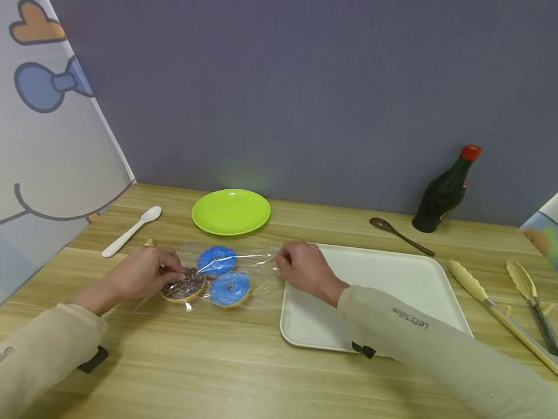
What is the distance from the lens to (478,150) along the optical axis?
47.1 cm

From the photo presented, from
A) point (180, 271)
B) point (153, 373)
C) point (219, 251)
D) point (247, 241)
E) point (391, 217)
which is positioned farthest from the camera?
point (391, 217)

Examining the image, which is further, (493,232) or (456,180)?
(493,232)

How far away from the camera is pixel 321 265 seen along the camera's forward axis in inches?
15.91

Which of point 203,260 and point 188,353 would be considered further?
point 203,260

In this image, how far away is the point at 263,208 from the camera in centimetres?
60.4

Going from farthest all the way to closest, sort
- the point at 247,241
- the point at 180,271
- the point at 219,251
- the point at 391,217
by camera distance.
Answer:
the point at 391,217
the point at 247,241
the point at 219,251
the point at 180,271

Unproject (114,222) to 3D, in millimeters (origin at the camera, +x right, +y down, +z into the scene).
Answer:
(-347, 30, 579)

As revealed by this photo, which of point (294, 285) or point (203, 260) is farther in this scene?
point (203, 260)

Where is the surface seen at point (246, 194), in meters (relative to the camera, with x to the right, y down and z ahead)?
(-0.073, -0.037, 0.605)

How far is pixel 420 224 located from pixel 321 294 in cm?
37.7

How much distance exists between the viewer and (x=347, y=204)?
25.72 inches

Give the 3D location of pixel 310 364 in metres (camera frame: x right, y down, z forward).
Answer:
(0.046, 0.245, 0.372)

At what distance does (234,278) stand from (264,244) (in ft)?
0.43

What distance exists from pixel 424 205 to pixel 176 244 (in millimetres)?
549

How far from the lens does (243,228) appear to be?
0.57 metres

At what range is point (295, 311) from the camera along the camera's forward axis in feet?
1.41

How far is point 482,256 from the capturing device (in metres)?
0.54

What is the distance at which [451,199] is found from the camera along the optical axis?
1.759 ft

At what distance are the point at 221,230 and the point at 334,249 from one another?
0.802 feet

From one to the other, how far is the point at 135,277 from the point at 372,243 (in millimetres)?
449

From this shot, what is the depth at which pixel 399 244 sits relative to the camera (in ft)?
1.87

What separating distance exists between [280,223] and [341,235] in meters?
0.14
